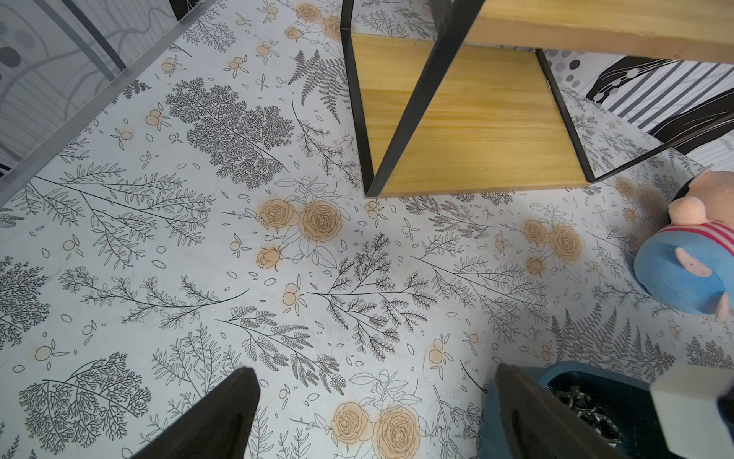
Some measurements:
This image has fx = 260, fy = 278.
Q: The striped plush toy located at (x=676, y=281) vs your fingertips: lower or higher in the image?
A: higher
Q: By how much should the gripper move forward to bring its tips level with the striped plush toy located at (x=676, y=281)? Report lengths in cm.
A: about 15.6 cm
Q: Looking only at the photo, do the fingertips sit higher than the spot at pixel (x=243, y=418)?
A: yes
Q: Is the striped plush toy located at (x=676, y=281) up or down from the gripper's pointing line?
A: down
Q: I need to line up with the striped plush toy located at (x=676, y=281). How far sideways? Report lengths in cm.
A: right by 32.2 cm
